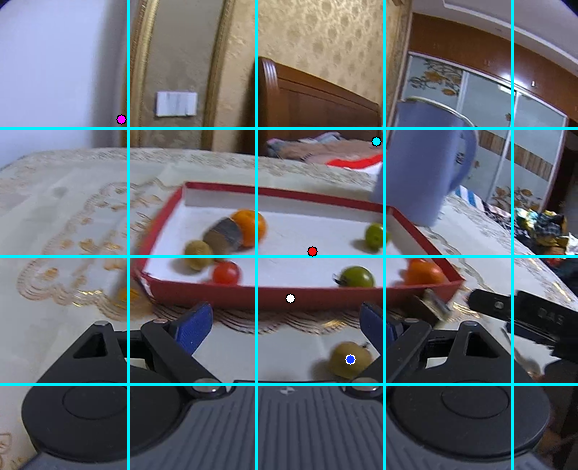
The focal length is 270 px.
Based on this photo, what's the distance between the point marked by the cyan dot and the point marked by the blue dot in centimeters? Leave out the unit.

262.2

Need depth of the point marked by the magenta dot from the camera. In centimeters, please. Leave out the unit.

69.6

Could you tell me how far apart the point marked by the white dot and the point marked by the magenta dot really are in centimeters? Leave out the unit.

84.7

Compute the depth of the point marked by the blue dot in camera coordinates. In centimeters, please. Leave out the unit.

16.4

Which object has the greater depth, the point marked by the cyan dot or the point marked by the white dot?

point marked by the cyan dot

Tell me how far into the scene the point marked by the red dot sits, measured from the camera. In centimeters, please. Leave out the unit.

30.9

